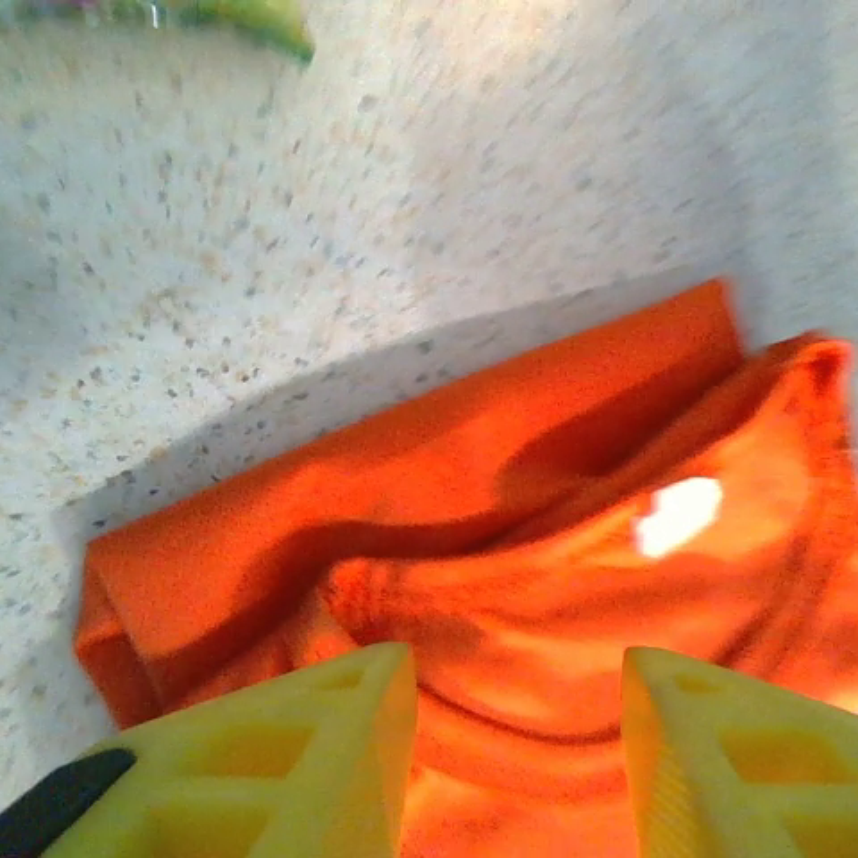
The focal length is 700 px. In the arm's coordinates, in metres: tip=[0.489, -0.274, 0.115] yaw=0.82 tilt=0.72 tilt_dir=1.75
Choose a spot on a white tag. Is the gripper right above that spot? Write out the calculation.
White tag: at (678, 515)
Going straight down, the gripper lands at: (372, 605)
Offset right in the image ≈ 0.077 m
Offset up in the image ≈ 0.020 m
Image right, in the arm's axes = (cos(yaw), sin(yaw)) = (cos(0.82), sin(0.82)) = (0.682, 0.731)
Image up, in the arm's axes = (-sin(yaw), cos(yaw)) = (-0.731, 0.682)
Move = offset right × image right + offset up × image up = 0.077 × (0.682, 0.731) + 0.020 × (-0.731, 0.682) = (0.038, 0.070) m
Target = tip + move = (0.489, -0.274) + (0.038, 0.070) = (0.527, -0.204) m
Distance to move = √(0.038² + 0.070²) = 0.080 m
Lined up (within 0.02 m)? 0.080 ≥ 0.02, so no
